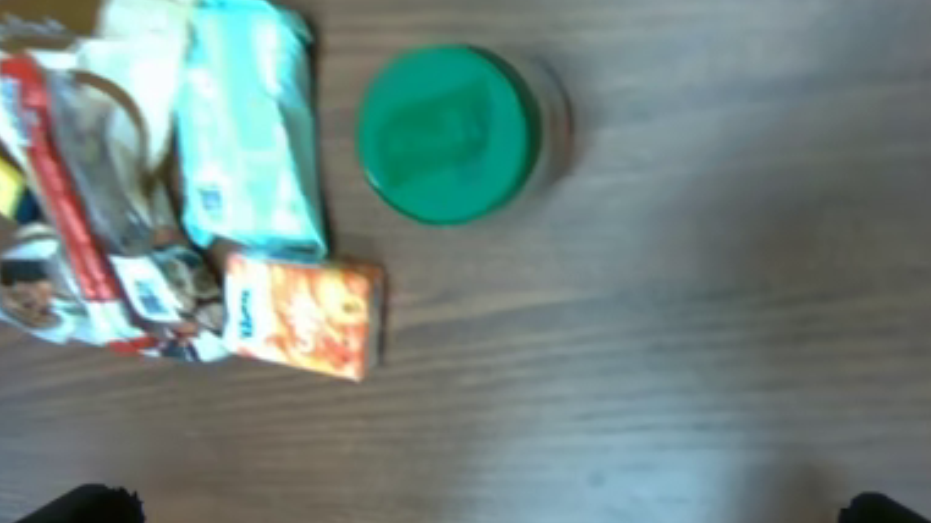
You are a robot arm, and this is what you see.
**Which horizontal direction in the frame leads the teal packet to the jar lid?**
right

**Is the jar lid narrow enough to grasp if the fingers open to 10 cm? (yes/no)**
yes

